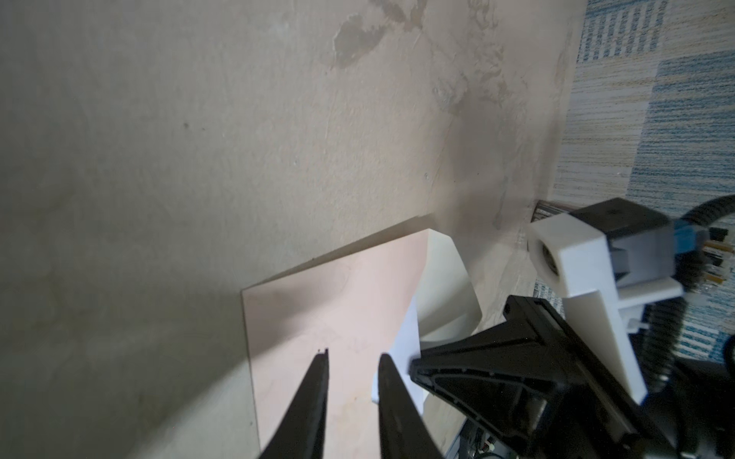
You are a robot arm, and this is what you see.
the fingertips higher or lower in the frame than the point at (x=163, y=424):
higher
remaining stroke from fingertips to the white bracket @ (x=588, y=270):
3.3 cm
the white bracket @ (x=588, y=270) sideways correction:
right 11.0 cm
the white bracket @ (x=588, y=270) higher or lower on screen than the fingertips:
higher
